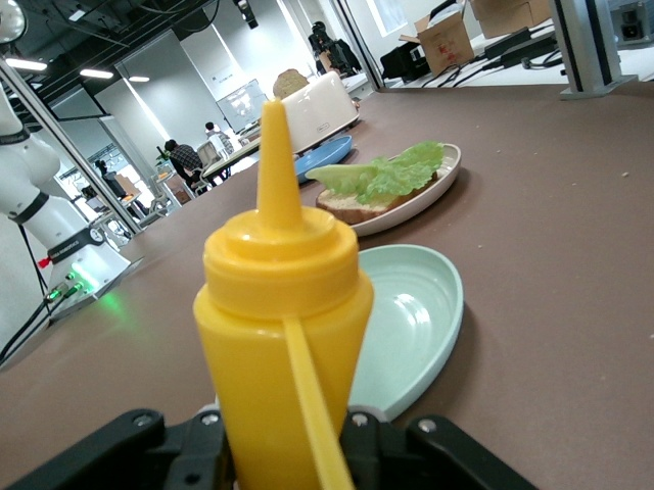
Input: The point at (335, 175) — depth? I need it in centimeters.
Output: roughly 51.0 centimeters
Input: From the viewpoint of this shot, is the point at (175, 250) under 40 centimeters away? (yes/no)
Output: no
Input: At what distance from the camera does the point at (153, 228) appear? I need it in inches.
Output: roughly 58.9 inches
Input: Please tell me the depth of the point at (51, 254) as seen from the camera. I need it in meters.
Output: roughly 0.953 meters
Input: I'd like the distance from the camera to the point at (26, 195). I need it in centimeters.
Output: roughly 87.3 centimeters
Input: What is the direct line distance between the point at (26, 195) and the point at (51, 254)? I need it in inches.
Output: roughly 6.1 inches
